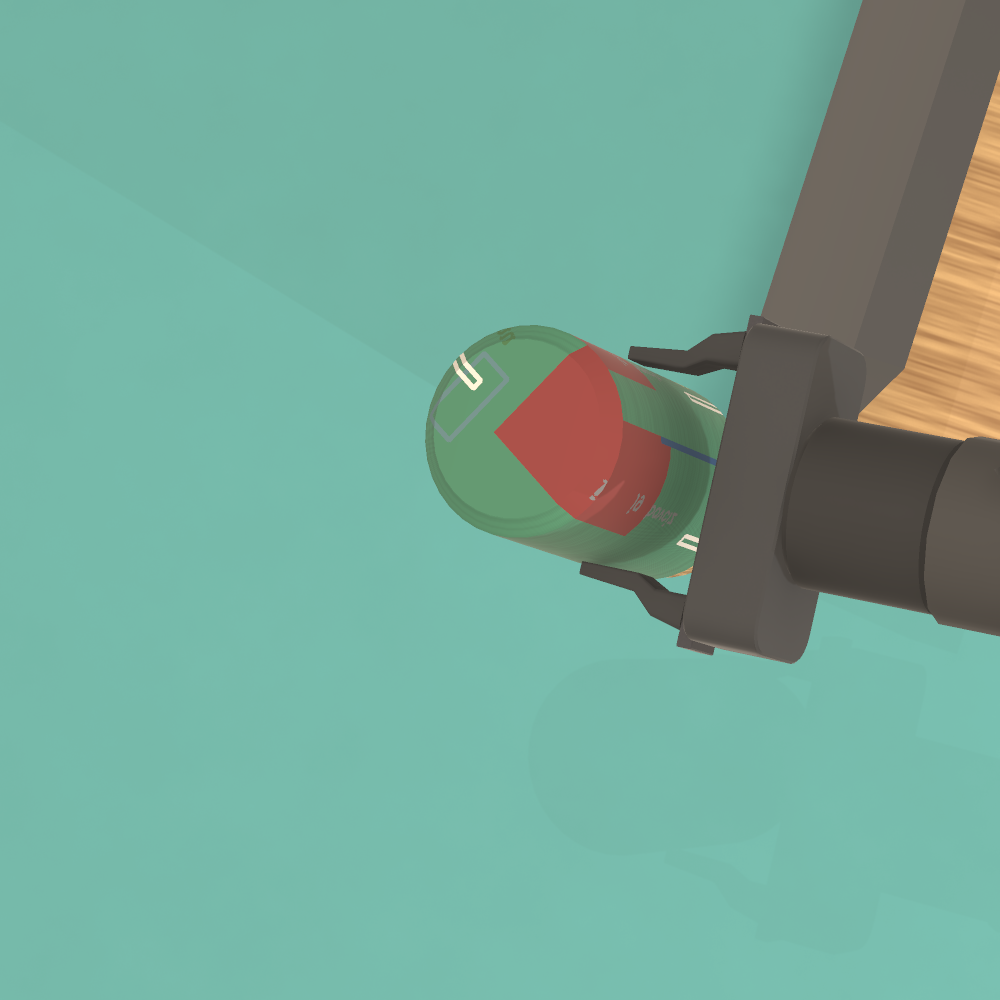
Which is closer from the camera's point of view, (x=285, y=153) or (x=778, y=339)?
(x=778, y=339)

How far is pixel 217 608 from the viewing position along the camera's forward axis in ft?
7.74

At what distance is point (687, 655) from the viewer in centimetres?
236.2

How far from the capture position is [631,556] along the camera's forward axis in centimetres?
142.0

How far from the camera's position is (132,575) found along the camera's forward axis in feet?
7.74

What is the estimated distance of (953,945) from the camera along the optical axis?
92.53 inches

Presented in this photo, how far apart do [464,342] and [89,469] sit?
0.24 meters

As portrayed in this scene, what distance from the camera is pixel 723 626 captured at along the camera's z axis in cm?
137.0

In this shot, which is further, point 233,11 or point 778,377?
point 233,11

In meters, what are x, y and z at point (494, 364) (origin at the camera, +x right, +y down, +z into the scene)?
(-0.002, -0.047, 1.367)

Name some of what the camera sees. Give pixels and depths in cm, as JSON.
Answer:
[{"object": "jar", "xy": [574, 451], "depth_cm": 135.1}]

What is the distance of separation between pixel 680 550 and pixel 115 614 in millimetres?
966

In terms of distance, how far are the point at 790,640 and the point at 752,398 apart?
0.288ft

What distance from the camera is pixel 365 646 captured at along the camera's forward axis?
2.36 metres

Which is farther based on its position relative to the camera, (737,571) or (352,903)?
(352,903)

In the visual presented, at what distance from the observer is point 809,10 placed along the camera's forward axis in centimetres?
239.7

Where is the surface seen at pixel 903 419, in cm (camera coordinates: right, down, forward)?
(17.7, -3.5, 174.4)

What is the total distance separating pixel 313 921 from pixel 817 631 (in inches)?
13.57
